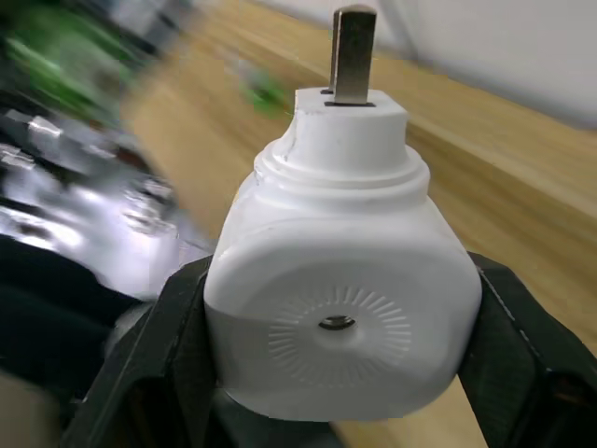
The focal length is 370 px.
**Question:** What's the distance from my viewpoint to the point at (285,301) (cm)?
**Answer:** That's 6.9 centimetres.

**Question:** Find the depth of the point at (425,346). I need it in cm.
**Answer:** I'd estimate 7.4 centimetres.

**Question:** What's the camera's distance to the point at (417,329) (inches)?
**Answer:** The depth is 2.9 inches.

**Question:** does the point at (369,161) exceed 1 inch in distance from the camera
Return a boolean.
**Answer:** True

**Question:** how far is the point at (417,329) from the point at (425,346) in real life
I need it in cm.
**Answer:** Around 0.5 centimetres.

